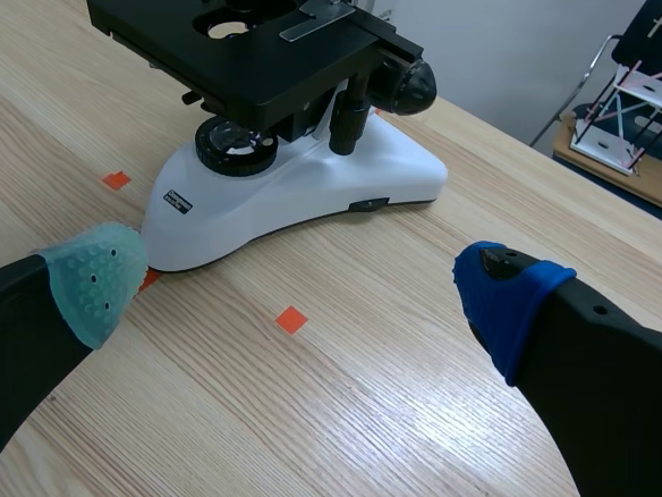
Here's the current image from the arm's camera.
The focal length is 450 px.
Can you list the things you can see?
I can see a microscope, a table with small orange-red markers, my two gripper fingers with teal and blue covers, and a chair with some white and dark items on it in the background.
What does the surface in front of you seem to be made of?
It seems to be made of light wood or a wood-grain laminate.
Distance, the surface at (330, 334) to the microscope at (305, 182)? Tell me briefly.
approx 12.8 centimeters
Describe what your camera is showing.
A white and black microscope stands on a pale wood-grain table marked with small orange-red patches, with my two black gripper fingers reaching in from either side, one tipped in teal and the other in blue.
